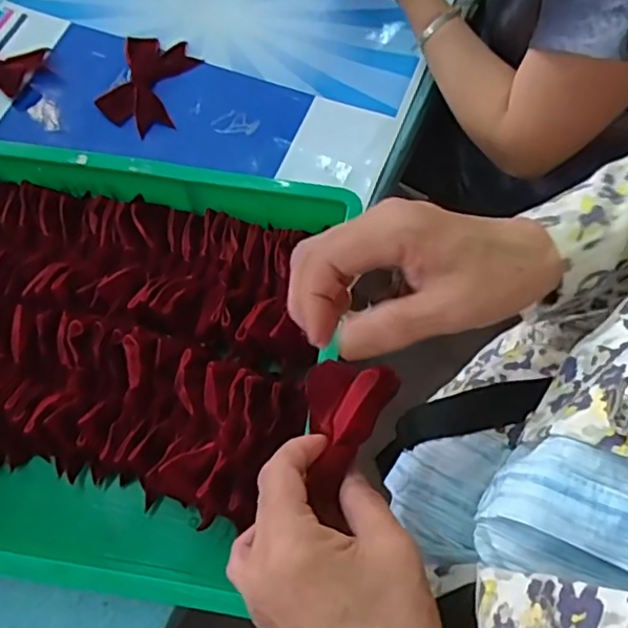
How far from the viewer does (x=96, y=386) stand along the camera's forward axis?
539mm

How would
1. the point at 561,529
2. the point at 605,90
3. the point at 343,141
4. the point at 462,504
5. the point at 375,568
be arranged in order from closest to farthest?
the point at 561,529 < the point at 375,568 < the point at 462,504 < the point at 605,90 < the point at 343,141

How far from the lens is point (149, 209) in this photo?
0.61 meters

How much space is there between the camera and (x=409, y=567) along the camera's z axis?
251 mm

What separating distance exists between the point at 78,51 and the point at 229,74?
198mm

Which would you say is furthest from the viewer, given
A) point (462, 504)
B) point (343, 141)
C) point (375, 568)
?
point (343, 141)

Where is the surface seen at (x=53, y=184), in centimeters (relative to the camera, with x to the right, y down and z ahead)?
(-27.0, -13.4, 62.8)

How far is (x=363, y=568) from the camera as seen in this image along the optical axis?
0.24m

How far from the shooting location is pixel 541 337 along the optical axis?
1.305ft

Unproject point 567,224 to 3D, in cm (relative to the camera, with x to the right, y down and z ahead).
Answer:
(11.9, -4.2, 28.4)

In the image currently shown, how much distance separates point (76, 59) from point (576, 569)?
778 mm

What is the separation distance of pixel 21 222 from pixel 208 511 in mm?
341

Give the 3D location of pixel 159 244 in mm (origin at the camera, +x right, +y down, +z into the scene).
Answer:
(-154, -69, 603)

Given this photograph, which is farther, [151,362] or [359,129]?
[359,129]

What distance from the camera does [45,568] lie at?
0.45 m

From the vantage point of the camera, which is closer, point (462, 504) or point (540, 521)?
point (540, 521)

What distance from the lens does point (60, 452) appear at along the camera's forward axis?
524mm

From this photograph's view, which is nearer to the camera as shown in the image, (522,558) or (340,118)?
(522,558)

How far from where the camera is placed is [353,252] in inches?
10.59

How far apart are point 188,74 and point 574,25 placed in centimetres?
44.1

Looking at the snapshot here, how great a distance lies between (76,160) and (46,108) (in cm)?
17.7

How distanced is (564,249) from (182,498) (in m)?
0.37

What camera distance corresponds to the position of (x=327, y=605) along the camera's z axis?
234 mm
